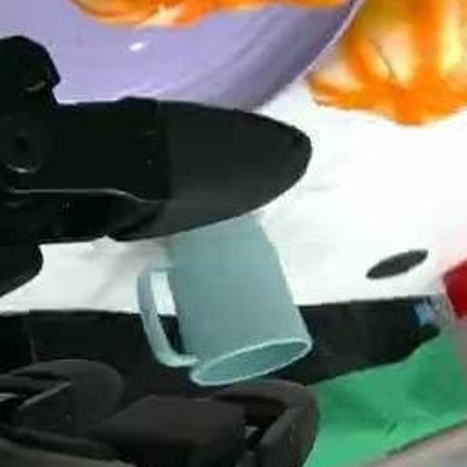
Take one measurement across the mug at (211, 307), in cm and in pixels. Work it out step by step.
Actual size ≈ 9.5 cm
Edge pixels: (146, 333), (285, 279)
Size in pixels = √((285 − 146)² + (333 − 279)²) = 149 px
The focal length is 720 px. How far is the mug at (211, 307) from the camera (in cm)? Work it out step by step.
Distance = focal length × actual size / size in pixels = 720 × 9.5 / 149 = 45.9 cm
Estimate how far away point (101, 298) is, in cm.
54.1
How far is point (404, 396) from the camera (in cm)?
100.7
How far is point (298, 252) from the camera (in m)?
0.561
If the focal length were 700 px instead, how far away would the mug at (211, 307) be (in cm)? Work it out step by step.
Distance = focal length × actual size / size in pixels = 700 × 9.5 / 149 = 44.6 cm
